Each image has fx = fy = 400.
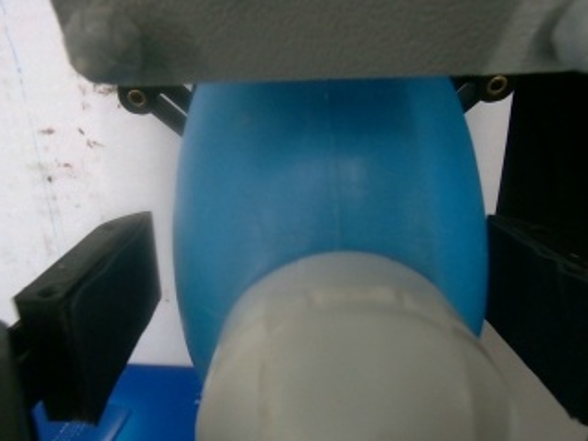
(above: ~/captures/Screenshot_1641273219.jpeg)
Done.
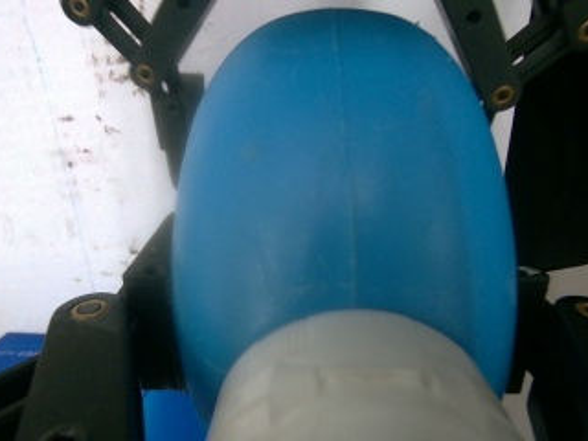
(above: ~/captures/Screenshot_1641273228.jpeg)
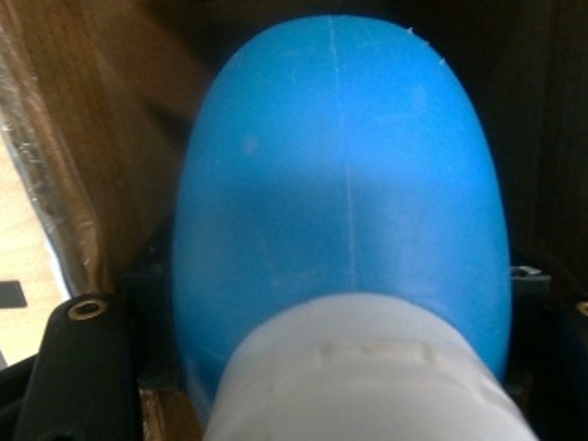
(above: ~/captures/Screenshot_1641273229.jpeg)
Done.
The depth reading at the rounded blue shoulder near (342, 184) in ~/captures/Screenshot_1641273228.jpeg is 6.7 centimetres.
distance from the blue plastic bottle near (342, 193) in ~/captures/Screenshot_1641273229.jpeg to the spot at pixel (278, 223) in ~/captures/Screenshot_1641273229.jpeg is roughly 1.2 centimetres
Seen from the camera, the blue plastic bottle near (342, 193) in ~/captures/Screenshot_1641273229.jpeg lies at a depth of 6.5 centimetres.
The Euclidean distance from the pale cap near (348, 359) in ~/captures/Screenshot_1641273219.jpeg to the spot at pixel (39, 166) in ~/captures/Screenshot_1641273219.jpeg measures 27.7 centimetres.
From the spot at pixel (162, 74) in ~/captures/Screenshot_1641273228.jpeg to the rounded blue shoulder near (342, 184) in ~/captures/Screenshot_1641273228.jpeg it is 5.7 centimetres.
